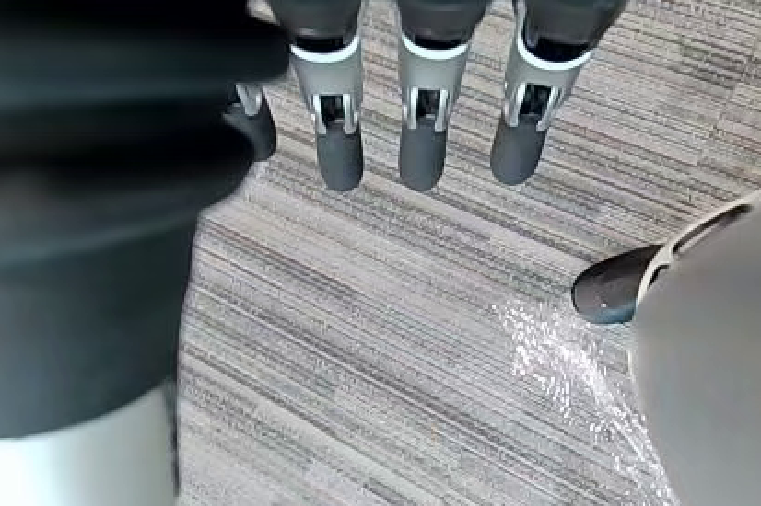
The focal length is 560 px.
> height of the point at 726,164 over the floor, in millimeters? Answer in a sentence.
Its height is 0 mm.
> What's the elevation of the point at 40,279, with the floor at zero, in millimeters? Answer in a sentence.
It's 573 mm up.
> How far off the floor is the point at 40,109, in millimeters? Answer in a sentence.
It's 577 mm up.
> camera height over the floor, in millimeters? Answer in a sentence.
The camera is at 610 mm.
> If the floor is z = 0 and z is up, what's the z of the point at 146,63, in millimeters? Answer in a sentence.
It's 572 mm up.
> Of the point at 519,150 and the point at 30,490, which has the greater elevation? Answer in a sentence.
It's the point at 30,490.
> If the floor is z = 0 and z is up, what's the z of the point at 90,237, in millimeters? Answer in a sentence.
Its height is 572 mm.
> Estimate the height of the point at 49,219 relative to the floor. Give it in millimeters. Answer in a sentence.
Its height is 575 mm.
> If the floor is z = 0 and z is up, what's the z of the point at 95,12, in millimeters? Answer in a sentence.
Its height is 576 mm.
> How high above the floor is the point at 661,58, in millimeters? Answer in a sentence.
It's 0 mm up.
